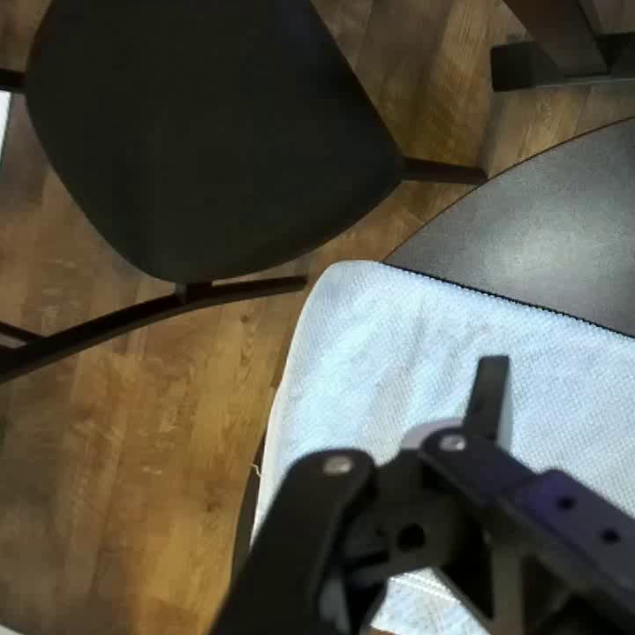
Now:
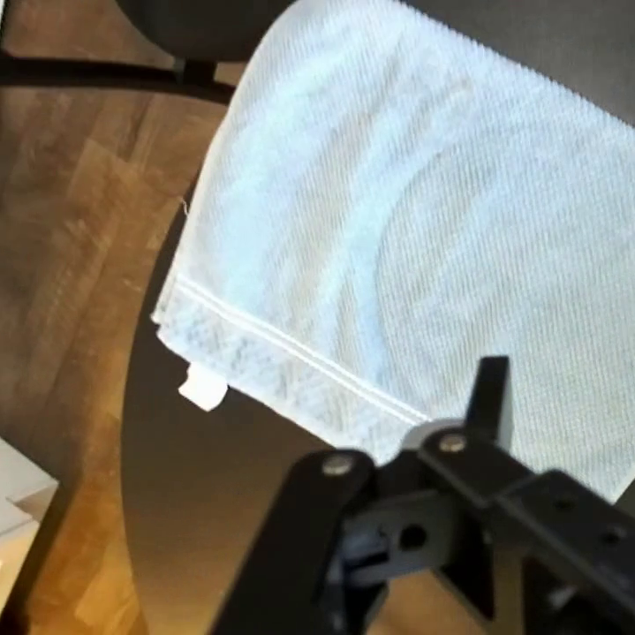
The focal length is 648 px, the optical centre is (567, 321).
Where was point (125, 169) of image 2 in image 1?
[124, 362]
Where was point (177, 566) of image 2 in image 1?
out of view
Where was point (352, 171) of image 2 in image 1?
[402, 416]
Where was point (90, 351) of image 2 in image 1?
[122, 541]
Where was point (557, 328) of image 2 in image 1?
hidden
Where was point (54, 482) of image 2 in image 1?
out of view
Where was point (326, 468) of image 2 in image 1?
on the gripper
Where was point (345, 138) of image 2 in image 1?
[390, 390]
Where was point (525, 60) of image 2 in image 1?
[530, 301]
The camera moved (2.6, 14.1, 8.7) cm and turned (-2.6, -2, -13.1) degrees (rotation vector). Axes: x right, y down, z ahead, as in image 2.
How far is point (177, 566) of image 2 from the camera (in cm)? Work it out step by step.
Same point in image 1: out of view, so can't triangulate
Estimated depth ≈ 60.9 cm
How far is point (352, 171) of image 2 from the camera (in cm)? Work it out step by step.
Same point in image 1: (402, 416)
Lens distortion: small
With the camera's turn undone = (402, 416) rotated by (2.6, 2, 13.1) degrees = (413, 349)
Shift in y = 349 - 171 = 178 px
Pixels from centre = 349 - 321 = 28 px
Depth = (focal length × move down - pixels from centre × move ahead) / shift = (648 × 14.1 - 28 × 8.7) / 178 = (9136.8 - 243.6) / 178 = 8893.2 / 178 = 50.0 cm
